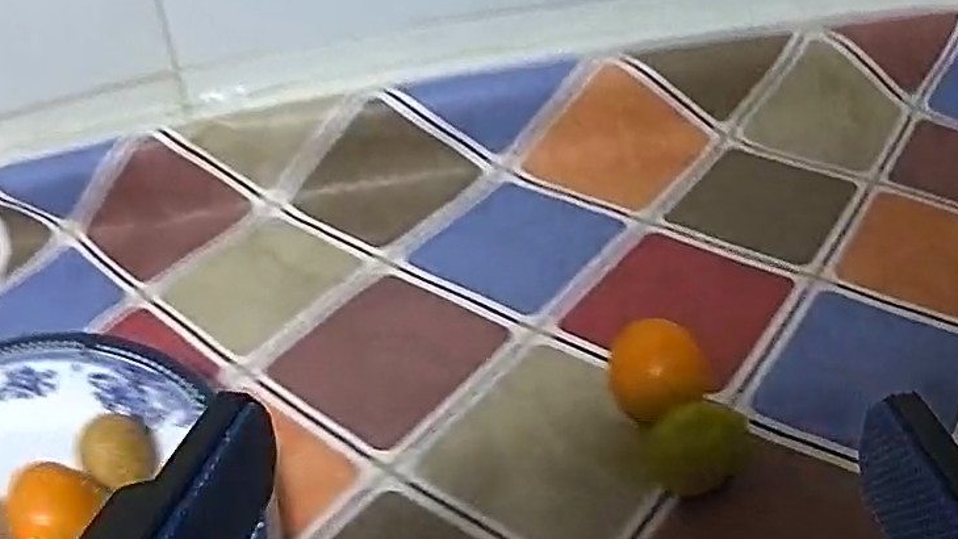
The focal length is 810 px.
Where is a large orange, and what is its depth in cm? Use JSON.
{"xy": [659, 370], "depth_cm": 24.0}
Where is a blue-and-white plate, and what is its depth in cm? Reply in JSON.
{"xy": [17, 400], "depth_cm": 25.1}
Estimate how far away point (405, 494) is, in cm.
23.2
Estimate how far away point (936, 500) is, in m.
0.084
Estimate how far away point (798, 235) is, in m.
0.327
